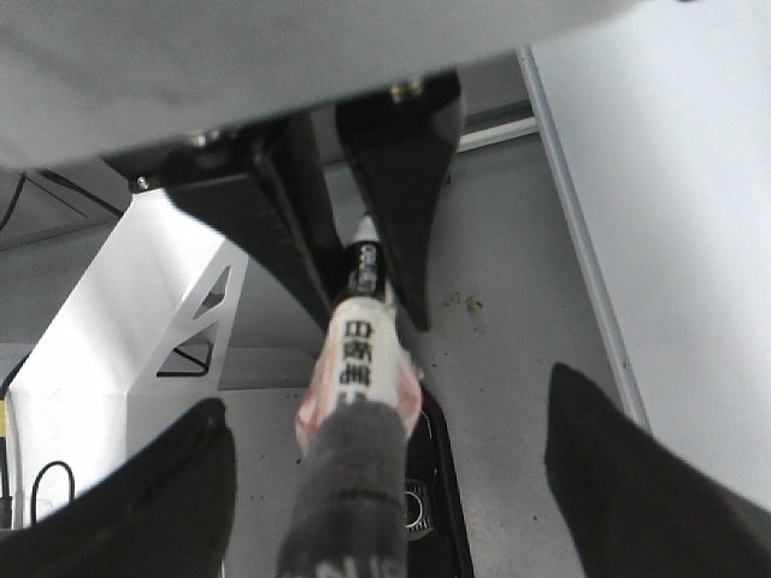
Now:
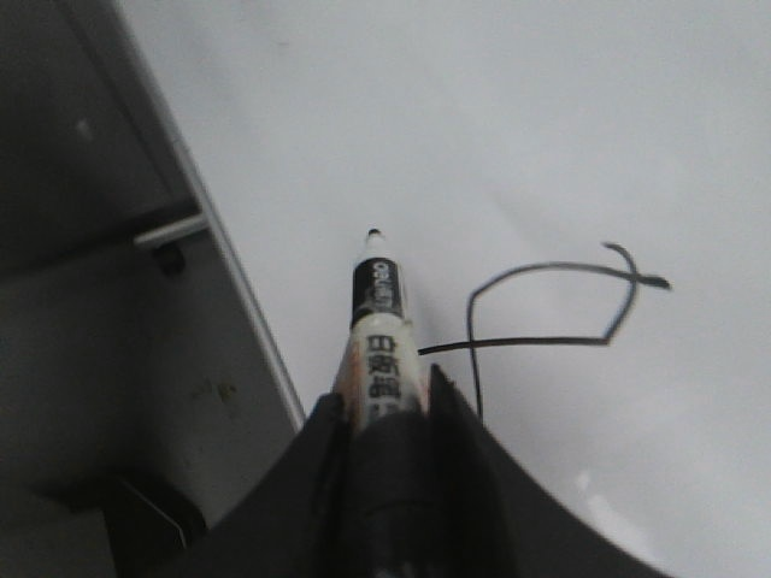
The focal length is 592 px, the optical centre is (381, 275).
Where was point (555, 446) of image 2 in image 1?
out of view
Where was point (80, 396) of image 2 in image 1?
hidden
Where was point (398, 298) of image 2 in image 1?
moved
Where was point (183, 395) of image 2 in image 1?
[436, 303]
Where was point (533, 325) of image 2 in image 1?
out of view
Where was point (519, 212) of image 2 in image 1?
out of view
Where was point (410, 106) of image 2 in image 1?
out of view
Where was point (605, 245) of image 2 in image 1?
out of view
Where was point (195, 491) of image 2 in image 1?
[437, 388]
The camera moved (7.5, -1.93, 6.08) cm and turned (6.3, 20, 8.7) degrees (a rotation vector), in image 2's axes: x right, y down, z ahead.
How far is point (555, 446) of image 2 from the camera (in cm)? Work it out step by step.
Match in image 1: out of view, so can't triangulate
Depth: about 25.1 cm
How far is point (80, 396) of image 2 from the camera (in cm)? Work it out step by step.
Match in image 1: hidden, so can't triangulate
Depth: about 105.6 cm
